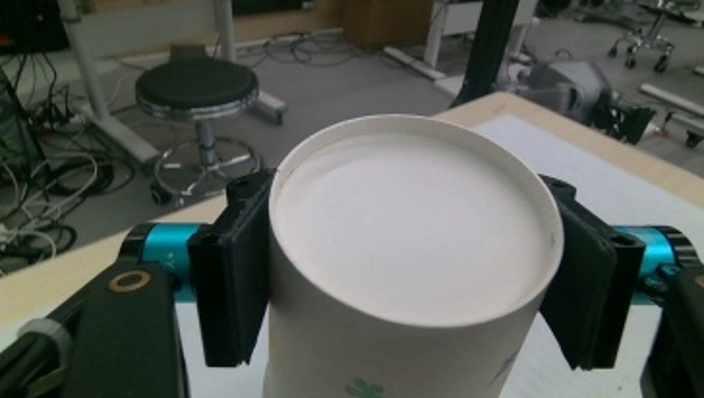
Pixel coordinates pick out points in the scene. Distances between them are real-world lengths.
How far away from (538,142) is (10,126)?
4.840 feet

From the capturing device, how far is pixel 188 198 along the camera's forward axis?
1.262 metres

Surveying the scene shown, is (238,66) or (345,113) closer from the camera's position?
(238,66)

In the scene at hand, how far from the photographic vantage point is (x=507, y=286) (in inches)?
3.07

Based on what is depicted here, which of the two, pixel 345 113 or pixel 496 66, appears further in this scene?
pixel 345 113

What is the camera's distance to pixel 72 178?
1386 millimetres

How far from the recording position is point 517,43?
2.590 meters

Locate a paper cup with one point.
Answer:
[412, 255]

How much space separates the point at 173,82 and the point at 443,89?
4.720 feet

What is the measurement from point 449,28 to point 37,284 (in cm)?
213.1

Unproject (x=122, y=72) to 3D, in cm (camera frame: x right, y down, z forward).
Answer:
(-111.3, -61.6, 202.7)

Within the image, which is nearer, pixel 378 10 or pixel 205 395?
pixel 205 395

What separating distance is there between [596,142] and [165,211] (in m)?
1.164

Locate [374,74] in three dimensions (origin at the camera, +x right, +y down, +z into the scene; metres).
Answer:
(0.121, -0.676, 2.262)

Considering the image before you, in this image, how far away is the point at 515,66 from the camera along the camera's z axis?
240.5 cm

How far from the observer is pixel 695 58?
2.981 meters

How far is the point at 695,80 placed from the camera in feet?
8.578

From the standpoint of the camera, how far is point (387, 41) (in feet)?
8.204
